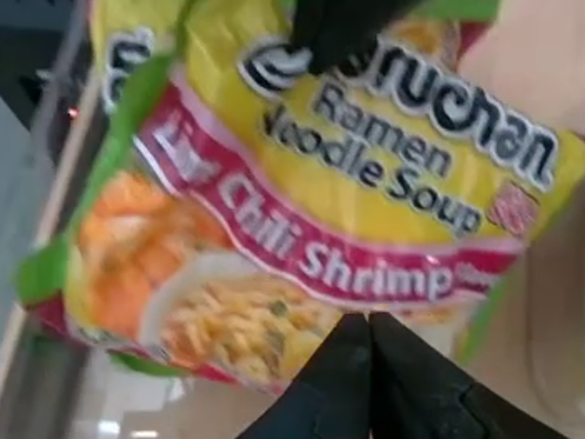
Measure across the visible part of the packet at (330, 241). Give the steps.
Physical size ≈ 10.3 cm
Endpoints: (113, 115), (465, 319)
Size in the image = sqrt((465 - 113)^2 + (319 - 115)^2) = 407 px
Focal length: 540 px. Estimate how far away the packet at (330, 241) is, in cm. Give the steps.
Distance from the camera = focal length * physical size / size in the image = 540 * 10.3 / 407 = 13.7 cm
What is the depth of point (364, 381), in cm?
7.4
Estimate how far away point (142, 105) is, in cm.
11.9
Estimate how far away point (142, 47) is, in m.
0.150
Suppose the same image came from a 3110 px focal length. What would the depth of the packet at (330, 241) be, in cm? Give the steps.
Distance from the camera = focal length * physical size / size in the image = 3110 * 10.3 / 407 = 78.7 cm
